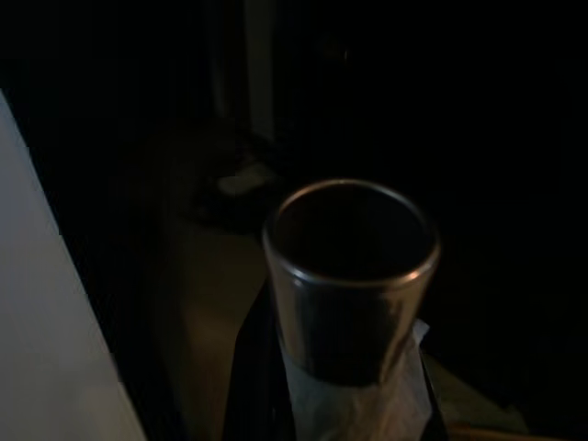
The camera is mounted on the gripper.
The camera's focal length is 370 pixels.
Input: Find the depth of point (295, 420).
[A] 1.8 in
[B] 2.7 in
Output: B
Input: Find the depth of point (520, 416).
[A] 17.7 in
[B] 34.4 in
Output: B
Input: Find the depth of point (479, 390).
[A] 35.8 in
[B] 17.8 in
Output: A
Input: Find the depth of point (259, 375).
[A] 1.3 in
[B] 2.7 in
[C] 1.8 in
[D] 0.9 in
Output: B
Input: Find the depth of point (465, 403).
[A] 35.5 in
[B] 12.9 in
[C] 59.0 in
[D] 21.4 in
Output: A
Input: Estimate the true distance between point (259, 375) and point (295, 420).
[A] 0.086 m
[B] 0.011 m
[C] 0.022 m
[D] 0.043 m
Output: B
